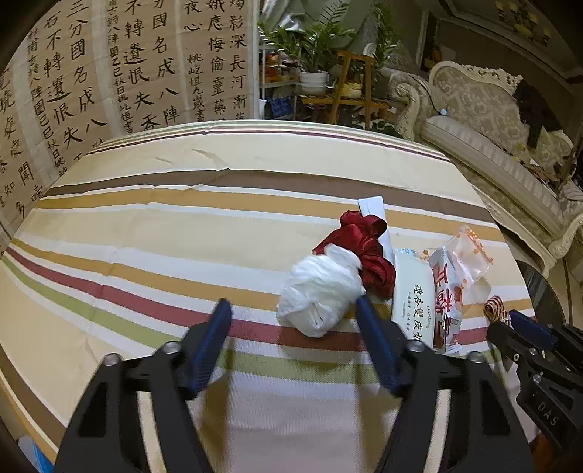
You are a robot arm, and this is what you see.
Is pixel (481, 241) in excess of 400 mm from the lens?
Nope.
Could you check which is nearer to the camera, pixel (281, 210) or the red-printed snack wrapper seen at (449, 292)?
red-printed snack wrapper seen at (449, 292)
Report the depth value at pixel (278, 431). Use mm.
84
